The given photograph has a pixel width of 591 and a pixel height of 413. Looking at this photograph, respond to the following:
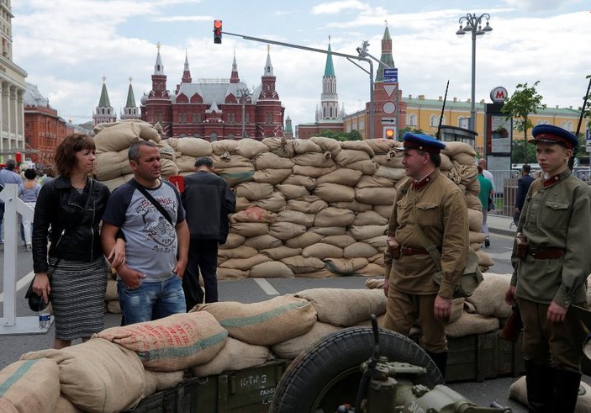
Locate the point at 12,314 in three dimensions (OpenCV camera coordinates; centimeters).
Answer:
(-262, 100, 657)

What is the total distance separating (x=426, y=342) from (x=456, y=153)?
6289mm

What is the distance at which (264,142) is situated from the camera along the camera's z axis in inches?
385

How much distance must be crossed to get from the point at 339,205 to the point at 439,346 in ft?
19.2

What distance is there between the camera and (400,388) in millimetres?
2525

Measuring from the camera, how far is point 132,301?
420 cm

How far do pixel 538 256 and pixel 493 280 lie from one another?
55.9 inches

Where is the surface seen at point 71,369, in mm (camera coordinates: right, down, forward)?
(-952, 694, 3023)

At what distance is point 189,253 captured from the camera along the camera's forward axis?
6.76 m

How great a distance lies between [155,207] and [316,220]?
5.70 meters

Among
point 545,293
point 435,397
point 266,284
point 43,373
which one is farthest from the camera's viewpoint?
point 266,284

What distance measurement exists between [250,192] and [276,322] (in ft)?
17.8

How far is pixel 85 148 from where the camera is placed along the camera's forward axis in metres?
4.20

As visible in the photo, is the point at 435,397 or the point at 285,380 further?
the point at 285,380

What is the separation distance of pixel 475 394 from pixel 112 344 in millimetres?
2563

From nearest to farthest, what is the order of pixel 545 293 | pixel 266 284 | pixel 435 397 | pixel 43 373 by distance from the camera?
pixel 435 397 → pixel 43 373 → pixel 545 293 → pixel 266 284

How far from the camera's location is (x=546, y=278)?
378 cm

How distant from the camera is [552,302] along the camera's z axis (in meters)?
3.67

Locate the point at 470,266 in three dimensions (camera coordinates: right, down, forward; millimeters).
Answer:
(1002, 342, 4070)

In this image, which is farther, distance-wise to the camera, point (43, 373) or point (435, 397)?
point (43, 373)

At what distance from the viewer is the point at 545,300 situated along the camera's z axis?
378 centimetres

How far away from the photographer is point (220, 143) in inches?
370
